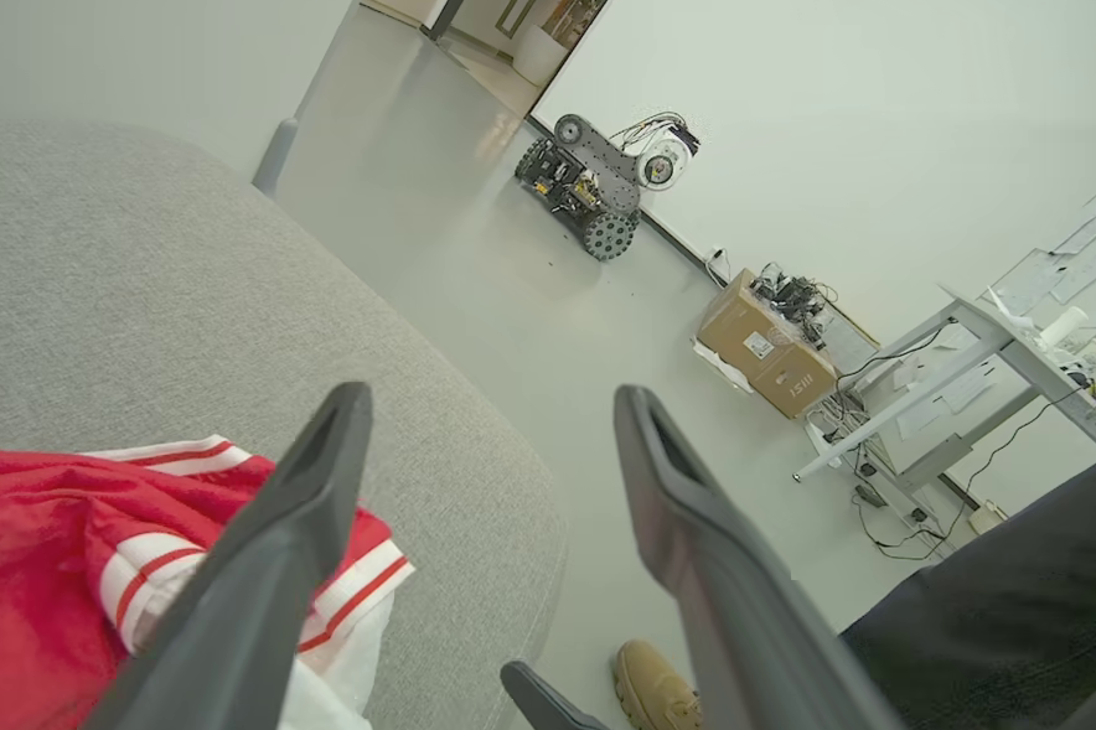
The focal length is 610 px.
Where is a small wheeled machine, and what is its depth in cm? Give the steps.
Position in the image: (587, 172)
Endpoints: (558, 217), (663, 113)
Size in pixels = sqrt((663 - 558)^2 + (217 - 113)^2) = 148 px
Real size: about 58.4 cm
Depth = focal length * real size / size in pixels = 610 * 58.4 / 148 = 240.7 cm
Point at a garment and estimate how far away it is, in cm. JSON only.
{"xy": [1060, 653], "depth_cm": 53.3}
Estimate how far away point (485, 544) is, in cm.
39.1
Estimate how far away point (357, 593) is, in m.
0.23
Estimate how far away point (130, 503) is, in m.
0.21
